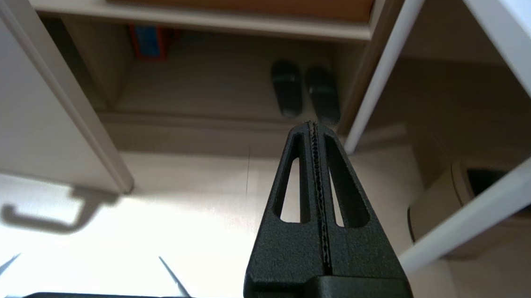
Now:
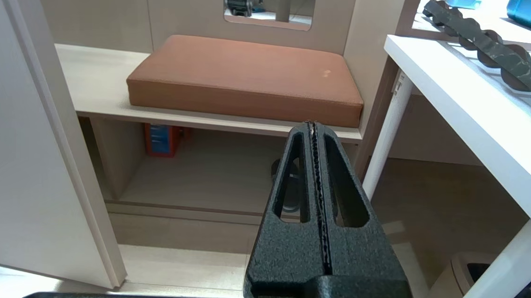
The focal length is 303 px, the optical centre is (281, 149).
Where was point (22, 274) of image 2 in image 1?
[35, 182]
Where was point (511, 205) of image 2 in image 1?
[519, 107]
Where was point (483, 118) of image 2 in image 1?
[528, 15]
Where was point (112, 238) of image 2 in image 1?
[112, 149]
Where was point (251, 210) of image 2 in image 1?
[252, 116]
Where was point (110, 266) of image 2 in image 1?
[116, 174]
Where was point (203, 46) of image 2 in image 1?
out of view
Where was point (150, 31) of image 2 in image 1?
out of view
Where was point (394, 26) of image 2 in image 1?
out of view
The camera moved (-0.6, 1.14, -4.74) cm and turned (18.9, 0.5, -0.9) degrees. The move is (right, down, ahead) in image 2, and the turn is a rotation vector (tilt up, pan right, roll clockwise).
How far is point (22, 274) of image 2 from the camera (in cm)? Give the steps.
Same point in image 1: (35, 182)
Lens distortion: small
Without the rotation = (35, 182) rotated by (-18.9, -0.5, 0.9) degrees = (5, 287)
Parallax in x = 5 - 22 = -17 px
Pixels from centre = 5 - 281 = -276 px
Depth = (focal length · move right - pixels from centre · move ahead) / parallax = (303 · (-0.6) - (-276) · (-4.74)) / (-17) = (-181.8 - 1308.24) / (-17) = -1490.04 / (-17) = 87.6 cm
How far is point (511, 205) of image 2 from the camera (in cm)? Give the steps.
Same point in image 1: (519, 107)
Lens distortion: too large to triangulate
Depth ≈ 132.9 cm
